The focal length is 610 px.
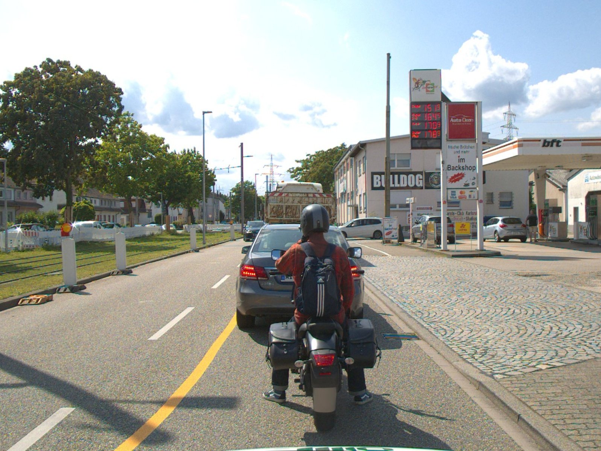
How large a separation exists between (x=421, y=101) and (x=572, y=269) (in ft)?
35.6

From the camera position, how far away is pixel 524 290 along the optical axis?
12.2 metres

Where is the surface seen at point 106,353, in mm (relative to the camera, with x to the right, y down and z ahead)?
(-2280, 1431, 7194)

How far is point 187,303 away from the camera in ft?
37.6

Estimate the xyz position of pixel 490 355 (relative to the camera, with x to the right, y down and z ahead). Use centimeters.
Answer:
(215, 140, 683)

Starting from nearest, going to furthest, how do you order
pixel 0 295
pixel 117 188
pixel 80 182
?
pixel 0 295 → pixel 80 182 → pixel 117 188

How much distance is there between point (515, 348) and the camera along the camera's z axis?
281 inches

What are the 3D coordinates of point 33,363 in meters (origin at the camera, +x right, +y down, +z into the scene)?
(-3.00, 1.49, 6.91)

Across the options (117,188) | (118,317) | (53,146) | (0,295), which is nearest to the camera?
(118,317)

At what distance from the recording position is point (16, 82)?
128 ft

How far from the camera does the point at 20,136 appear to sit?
1549 inches

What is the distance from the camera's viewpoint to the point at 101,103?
44713 mm

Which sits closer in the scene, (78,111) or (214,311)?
(214,311)

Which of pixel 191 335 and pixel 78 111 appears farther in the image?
pixel 78 111

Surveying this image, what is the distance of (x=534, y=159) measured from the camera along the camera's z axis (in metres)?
31.9

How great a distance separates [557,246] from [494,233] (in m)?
7.15

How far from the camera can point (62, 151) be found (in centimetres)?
3914

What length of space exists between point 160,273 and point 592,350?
13.7 m

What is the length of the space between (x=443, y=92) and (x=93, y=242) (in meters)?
27.9

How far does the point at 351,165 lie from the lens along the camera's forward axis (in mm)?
63872

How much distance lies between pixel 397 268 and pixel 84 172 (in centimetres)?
3465

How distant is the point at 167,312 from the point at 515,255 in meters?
16.8

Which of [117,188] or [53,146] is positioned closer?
[53,146]
